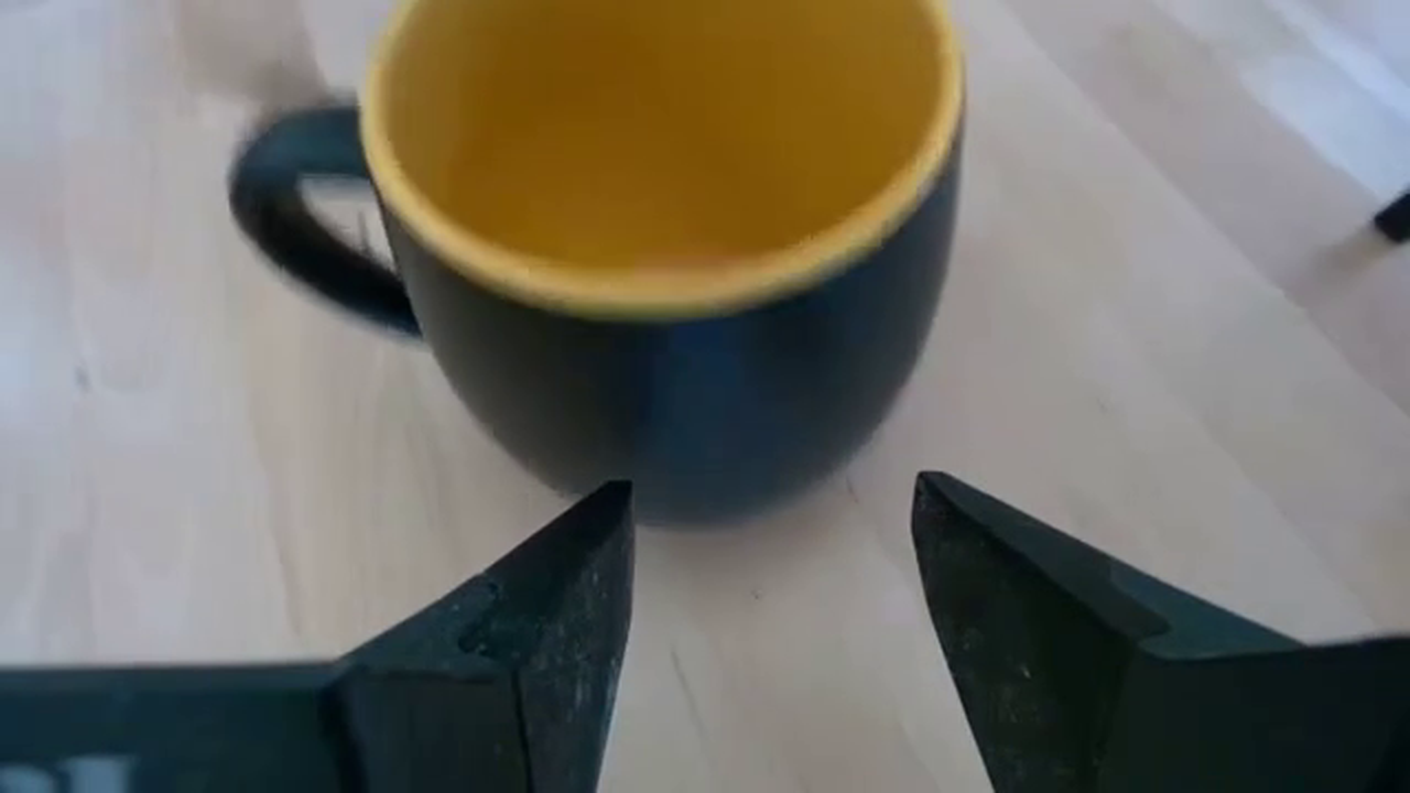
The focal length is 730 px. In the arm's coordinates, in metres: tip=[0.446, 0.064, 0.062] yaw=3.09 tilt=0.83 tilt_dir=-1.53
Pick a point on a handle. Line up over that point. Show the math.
Handle: pixel (305, 144)
Spot straight below the gripper: (778, 612)
Offset right in the image ≈ -0.075 m
Offset up in the image ≈ 0.058 m
Image right, in the arm's axes = (cos(yaw), sin(yaw)) = (cos(3.09), sin(3.09)) = (-0.999, 0.052)
Image up, in the arm's axes = (-sin(yaw), cos(yaw)) = (-0.052, -0.999)
Move = offset right × image right + offset up × image up = -0.075 × (-0.999, 0.052) + 0.058 × (-0.052, -0.999) = (0.072, -0.062) m
Goal = tip + move = (0.446, 0.064) + (0.072, -0.062) = (0.518, 0.002) m
Distance to move = √(0.072² + (-0.062)²) = 0.095 m
Lined up before moving (within 0.02 m)? 0.095 ≥ 0.02, so no
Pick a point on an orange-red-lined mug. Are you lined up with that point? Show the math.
Orange-red-lined mug: pixel (664, 168)
Spot straight below the gripper: (778, 612)
Offset right in the image ≈ -0.022 m
Offset up in the image ≈ 0.088 m
Image right, in the arm's axes = (cos(yaw), sin(yaw)) = (cos(3.09), sin(3.09)) = (-0.999, 0.052)
Image up, in the arm's axes = (-sin(yaw), cos(yaw)) = (-0.052, -0.999)
Move = offset right × image right + offset up × image up = -0.022 × (-0.999, 0.052) + 0.088 × (-0.052, -0.999) = (0.017, -0.089) m
Goal = tip + move = (0.446, 0.064) + (0.017, -0.089) = (0.463, -0.025) m
Distance to move = √(0.017² + (-0.089)²) = 0.091 m
Lined up (within 0.02 m)? 0.091 ≥ 0.02, so no
